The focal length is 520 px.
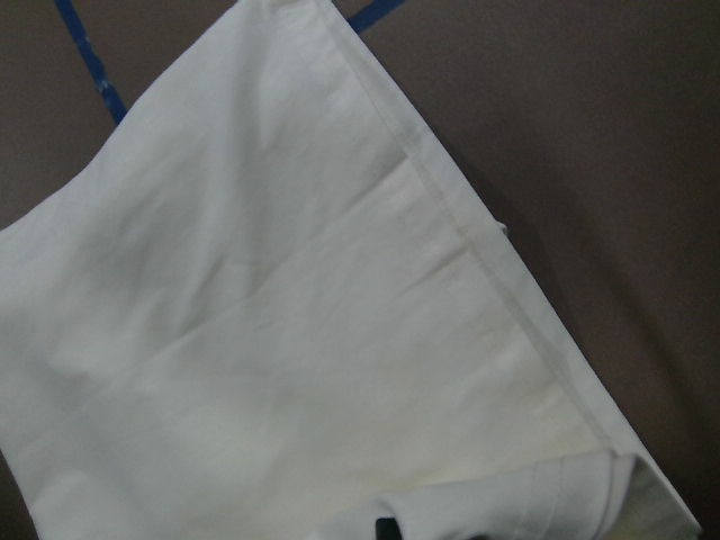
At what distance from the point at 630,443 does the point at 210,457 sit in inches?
8.31

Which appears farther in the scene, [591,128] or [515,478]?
[591,128]

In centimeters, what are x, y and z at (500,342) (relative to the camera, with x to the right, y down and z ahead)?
(6.6, 3.5, 24.8)

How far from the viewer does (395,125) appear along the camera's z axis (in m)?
0.259

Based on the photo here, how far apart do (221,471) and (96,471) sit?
0.087m

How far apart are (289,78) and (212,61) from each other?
0.048 m

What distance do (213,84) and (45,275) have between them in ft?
0.513

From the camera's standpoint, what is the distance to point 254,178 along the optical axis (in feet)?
0.918

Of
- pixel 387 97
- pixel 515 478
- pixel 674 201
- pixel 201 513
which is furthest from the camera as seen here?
pixel 201 513

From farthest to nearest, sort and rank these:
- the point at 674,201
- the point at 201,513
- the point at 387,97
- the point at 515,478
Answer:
the point at 201,513
the point at 387,97
the point at 674,201
the point at 515,478

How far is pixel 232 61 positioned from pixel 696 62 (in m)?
0.225

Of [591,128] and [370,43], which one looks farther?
[370,43]

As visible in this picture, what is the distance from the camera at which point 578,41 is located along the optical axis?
0.786ft

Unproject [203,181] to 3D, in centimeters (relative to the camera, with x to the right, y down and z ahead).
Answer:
(-8.7, -4.8, 28.7)

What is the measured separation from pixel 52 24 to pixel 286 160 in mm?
180

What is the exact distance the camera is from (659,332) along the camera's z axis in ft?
0.763

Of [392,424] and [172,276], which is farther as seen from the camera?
[172,276]

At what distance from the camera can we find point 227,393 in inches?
11.20

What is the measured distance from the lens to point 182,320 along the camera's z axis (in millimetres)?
292

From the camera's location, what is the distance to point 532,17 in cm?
24.5

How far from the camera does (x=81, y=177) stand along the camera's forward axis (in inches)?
12.18

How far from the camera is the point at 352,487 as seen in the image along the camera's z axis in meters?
0.266

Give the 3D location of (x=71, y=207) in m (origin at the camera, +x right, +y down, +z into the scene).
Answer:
(-0.174, -0.036, 0.311)
